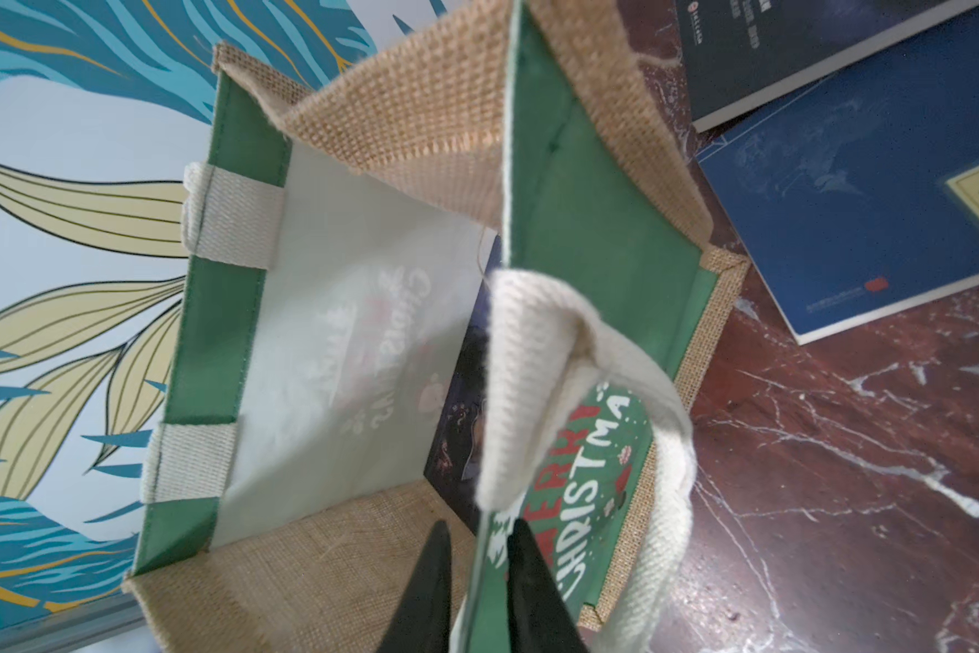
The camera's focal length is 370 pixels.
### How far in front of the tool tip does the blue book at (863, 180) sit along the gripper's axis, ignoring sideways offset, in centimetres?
14.2

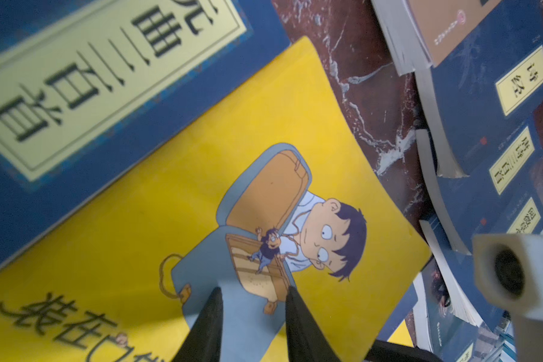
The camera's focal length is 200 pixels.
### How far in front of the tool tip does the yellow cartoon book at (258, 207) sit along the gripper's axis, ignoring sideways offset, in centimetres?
2.1

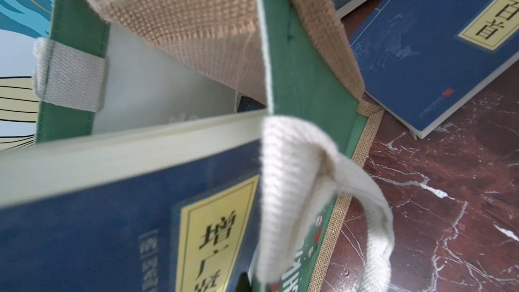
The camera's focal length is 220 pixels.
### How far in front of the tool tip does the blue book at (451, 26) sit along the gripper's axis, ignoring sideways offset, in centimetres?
16.8

